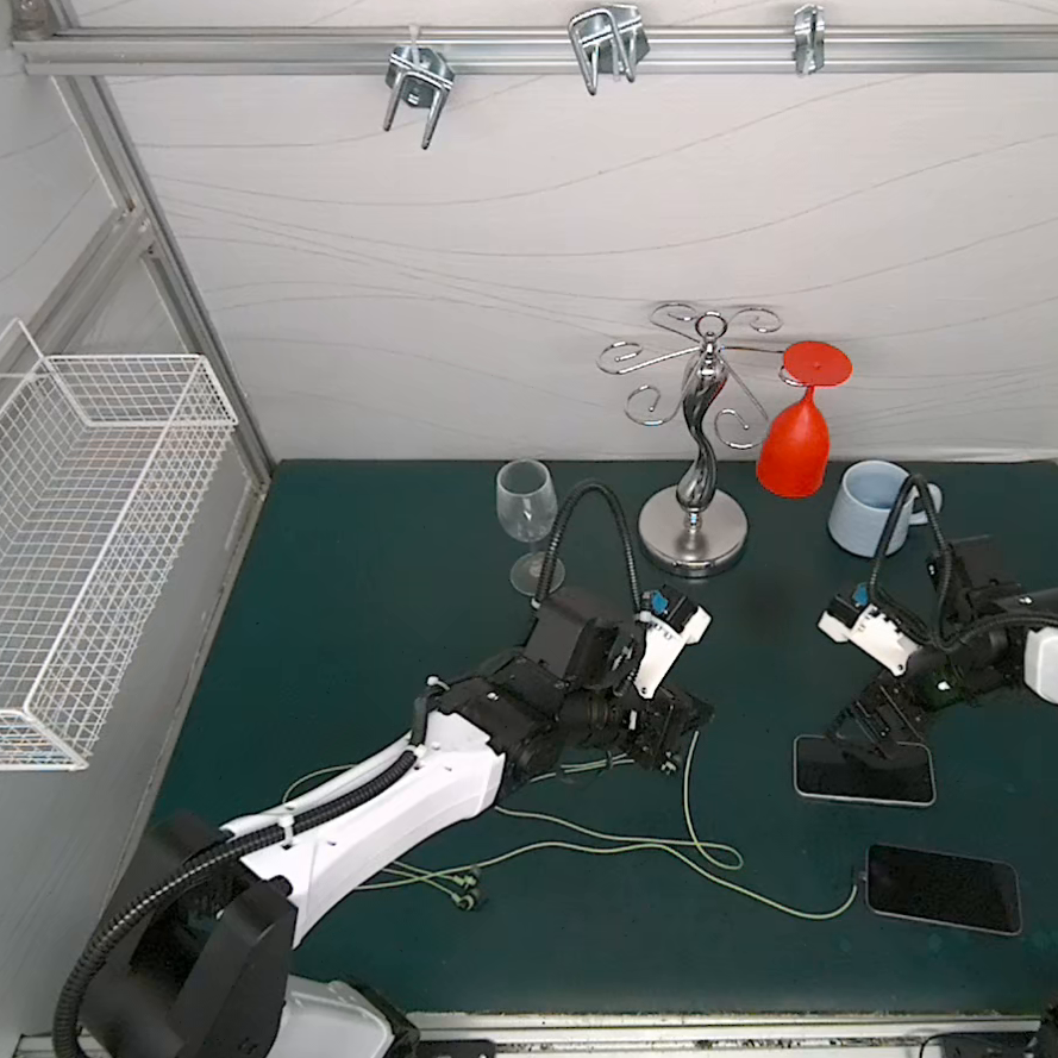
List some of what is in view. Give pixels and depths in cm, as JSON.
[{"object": "red plastic goblet", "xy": [793, 461], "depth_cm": 99.8}, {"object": "chrome glass holder stand", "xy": [699, 527], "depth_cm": 115.2}]
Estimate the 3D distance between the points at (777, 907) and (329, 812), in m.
0.524
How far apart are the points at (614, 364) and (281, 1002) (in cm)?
68.6
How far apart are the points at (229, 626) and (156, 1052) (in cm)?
73.4
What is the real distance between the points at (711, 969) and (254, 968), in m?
0.522
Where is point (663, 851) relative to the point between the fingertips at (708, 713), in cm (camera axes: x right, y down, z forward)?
-4.1, 15.4, 6.9
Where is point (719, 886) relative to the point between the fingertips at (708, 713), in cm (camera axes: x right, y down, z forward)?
1.4, 18.3, 5.3
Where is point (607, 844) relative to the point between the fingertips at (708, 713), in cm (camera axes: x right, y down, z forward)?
-9.9, 14.8, 7.2
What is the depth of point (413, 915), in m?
0.857
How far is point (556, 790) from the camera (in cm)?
93.2
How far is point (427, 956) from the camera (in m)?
0.846
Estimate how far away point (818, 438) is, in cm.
100.7
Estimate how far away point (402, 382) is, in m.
1.164
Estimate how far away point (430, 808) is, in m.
0.542
